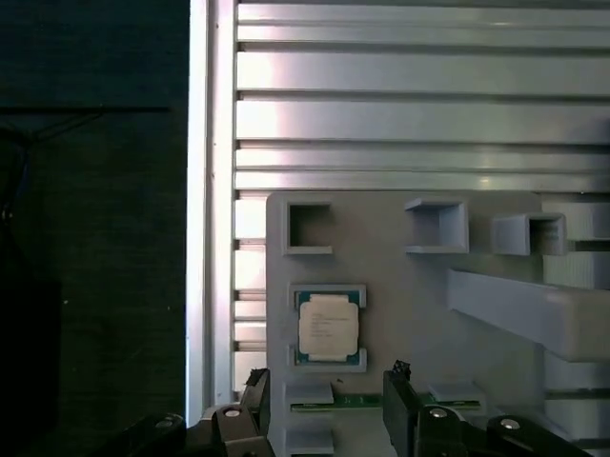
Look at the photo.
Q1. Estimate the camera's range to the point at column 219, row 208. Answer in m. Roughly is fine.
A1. 0.30 m.

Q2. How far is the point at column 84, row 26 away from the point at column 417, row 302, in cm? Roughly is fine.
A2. 134 cm.

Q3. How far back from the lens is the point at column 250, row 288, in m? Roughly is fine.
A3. 0.30 m.

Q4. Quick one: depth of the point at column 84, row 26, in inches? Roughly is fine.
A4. 45 in.

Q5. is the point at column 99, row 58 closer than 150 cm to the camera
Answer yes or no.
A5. Yes.

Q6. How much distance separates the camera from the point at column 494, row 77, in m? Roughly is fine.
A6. 0.30 m.

